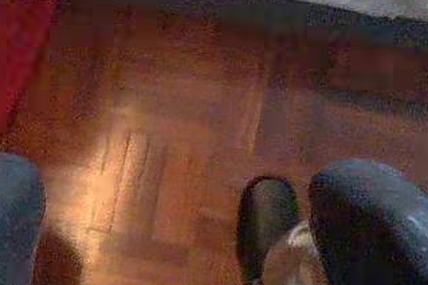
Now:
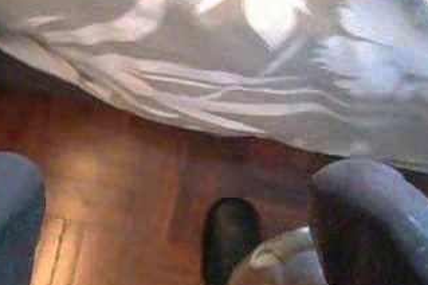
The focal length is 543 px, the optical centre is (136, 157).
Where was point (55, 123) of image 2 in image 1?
[132, 35]
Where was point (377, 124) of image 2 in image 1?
out of view
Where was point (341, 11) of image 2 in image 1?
out of view
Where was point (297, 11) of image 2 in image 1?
out of view
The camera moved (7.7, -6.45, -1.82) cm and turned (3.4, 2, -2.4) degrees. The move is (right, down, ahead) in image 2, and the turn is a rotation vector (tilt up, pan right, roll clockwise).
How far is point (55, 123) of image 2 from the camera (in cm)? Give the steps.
Same point in image 1: (132, 35)
Lens distortion: small
Without the rotation = (132, 35) rotated by (-3.4, -2, 2.4) degrees = (118, 68)
Disparity in x = 118 − 55 = 63 px
Pixels from centre = 118 − 136 = -18 px
Depth = (focal length × move right − pixels from centre × move ahead) / disparity = (543 × 7.7 − (-18) × (-1.82)) / 63 = (4181.1 − 32.76) / 63 = 4148.34 / 63 = 65.8 cm
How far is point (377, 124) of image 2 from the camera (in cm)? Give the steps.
Same point in image 1: out of view, so can't triangulate
Depth by eye ≈ 34.7 cm
